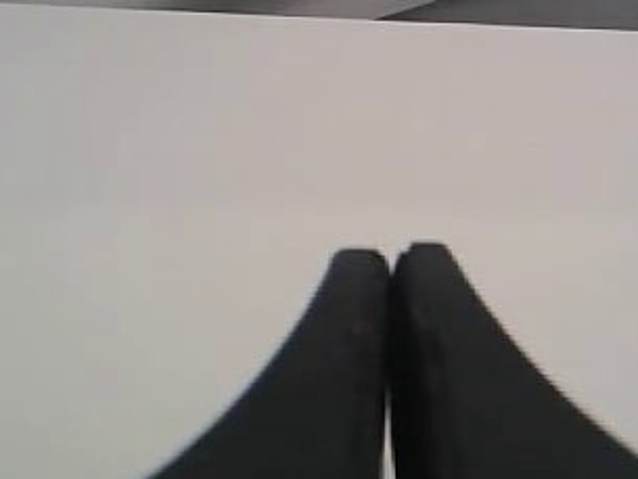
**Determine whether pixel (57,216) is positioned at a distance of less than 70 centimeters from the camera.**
yes

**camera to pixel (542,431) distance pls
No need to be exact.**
about 8 centimeters

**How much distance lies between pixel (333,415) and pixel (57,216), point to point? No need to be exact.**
about 44 centimeters

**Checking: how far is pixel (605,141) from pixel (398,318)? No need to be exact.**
about 48 centimeters

